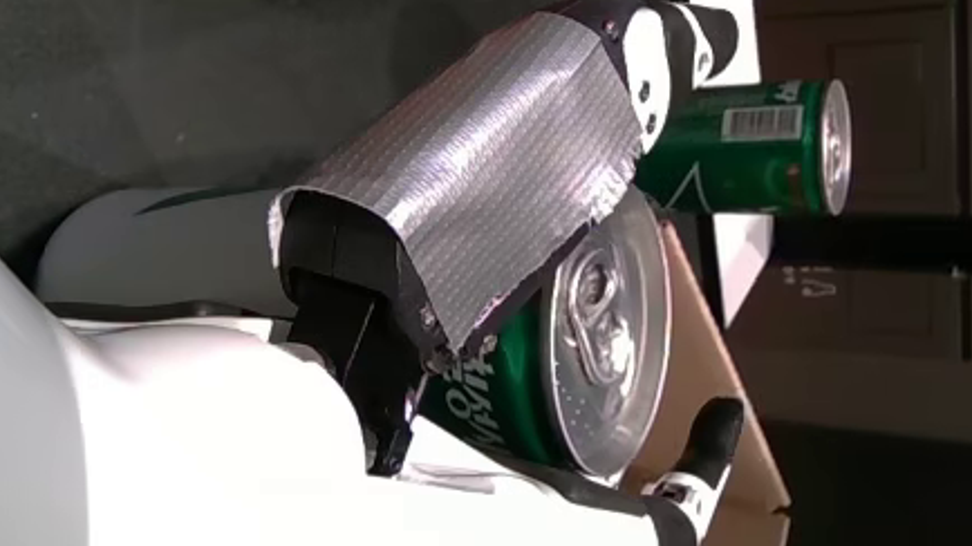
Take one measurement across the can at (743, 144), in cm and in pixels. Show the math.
Actual size ~ 4.7 cm
Edge pixels: (743, 88), (743, 211)
Apparent size = 211 - 88 = 123 px
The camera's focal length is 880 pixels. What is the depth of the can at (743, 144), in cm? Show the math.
Distance = focal length * actual size / apparent size = 880 * 4.7 / 123 = 33.6 cm
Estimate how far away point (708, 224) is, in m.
0.590
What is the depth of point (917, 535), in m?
2.275
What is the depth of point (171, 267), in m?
0.162
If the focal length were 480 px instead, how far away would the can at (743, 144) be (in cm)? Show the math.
Distance = focal length * actual size / apparent size = 480 * 4.7 / 123 = 18.3 cm
